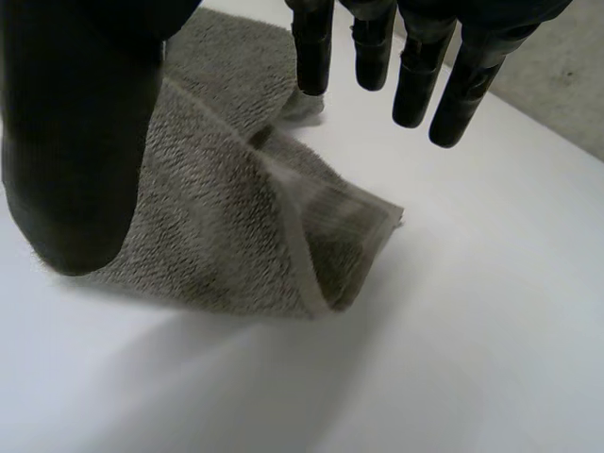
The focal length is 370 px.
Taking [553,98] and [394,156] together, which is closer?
[394,156]

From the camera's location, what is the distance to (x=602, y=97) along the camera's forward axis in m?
0.54

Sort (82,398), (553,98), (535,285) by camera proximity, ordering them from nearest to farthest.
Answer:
(82,398)
(535,285)
(553,98)

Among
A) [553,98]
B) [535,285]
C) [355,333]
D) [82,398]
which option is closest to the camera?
[82,398]

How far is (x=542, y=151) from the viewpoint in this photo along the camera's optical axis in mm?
510

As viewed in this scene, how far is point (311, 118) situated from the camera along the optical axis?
38.2cm

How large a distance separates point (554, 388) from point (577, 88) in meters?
0.50

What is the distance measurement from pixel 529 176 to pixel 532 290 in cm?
19.5

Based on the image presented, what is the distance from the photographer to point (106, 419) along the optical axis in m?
0.16

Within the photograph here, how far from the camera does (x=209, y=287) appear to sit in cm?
20.3

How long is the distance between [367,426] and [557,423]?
0.14 metres

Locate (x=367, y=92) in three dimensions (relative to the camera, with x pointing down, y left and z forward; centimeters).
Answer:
(-16.0, -8.4, 45.5)

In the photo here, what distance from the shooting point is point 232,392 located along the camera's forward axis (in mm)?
182

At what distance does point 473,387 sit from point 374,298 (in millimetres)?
80

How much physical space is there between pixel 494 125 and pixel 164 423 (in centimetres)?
54.1

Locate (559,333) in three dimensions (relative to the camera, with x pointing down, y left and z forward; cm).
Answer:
(8.5, -20.1, 28.4)

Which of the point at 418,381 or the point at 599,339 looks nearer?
the point at 418,381

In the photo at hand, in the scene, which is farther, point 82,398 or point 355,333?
point 355,333

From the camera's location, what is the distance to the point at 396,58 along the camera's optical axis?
59.2 cm

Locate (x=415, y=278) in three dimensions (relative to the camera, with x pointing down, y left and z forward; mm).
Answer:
(40, -84, 268)

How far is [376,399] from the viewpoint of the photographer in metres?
0.20

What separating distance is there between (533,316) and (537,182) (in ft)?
0.71

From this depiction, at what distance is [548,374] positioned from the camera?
10.09 inches
